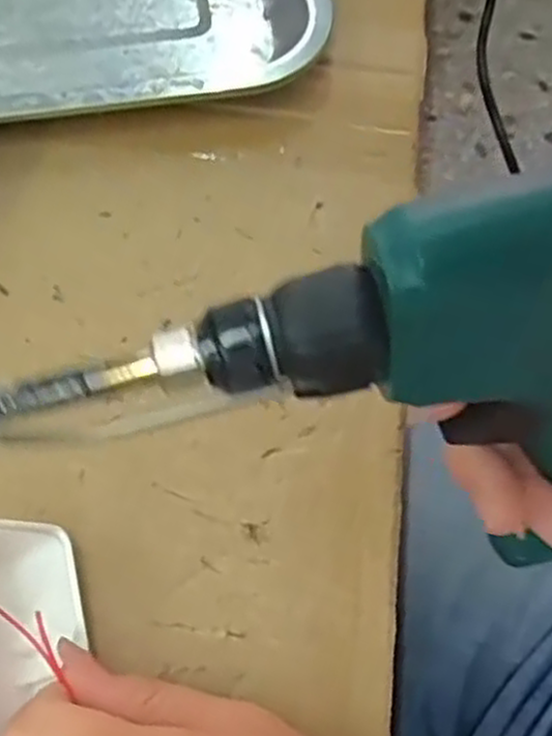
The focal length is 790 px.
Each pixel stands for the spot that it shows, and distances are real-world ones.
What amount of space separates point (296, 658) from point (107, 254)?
0.169 m

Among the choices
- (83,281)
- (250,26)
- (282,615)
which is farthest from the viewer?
(250,26)

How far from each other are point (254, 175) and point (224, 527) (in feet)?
0.489

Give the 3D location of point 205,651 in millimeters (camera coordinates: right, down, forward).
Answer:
(-23, 92, 251)

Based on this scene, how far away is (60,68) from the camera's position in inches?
13.66

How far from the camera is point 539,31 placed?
1.576 meters

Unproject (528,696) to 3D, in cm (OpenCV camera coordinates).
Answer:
(12.5, 16.4, 39.8)

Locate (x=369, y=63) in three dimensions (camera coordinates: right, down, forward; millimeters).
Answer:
(40, -135, 364)

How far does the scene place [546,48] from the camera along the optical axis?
1.549 meters

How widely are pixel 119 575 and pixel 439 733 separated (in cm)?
26.3

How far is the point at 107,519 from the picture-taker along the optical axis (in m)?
0.268

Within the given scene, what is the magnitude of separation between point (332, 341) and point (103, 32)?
26.6 centimetres

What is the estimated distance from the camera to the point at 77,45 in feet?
1.167

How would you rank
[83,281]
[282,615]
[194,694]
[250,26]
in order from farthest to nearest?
[250,26]
[83,281]
[282,615]
[194,694]

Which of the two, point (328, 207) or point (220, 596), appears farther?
point (328, 207)

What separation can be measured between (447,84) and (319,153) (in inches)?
48.11

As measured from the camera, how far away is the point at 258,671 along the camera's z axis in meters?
0.250

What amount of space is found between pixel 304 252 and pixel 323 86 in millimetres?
87

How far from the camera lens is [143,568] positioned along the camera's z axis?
0.263m

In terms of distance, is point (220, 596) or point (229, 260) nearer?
point (220, 596)

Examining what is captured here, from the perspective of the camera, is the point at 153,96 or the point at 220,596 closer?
the point at 220,596

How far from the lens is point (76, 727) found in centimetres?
18.7

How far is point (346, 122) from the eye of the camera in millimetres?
350
